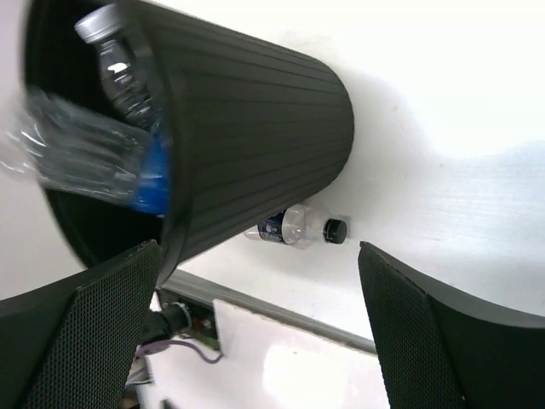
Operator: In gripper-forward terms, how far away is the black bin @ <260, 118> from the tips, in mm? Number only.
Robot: 134
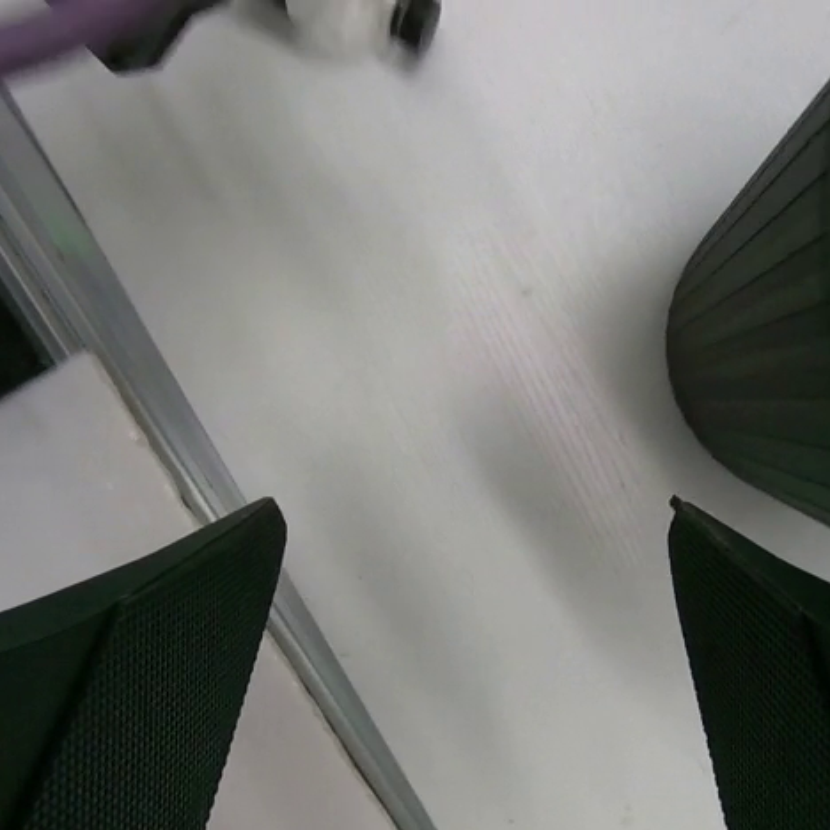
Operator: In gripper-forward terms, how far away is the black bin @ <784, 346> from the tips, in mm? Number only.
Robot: 68
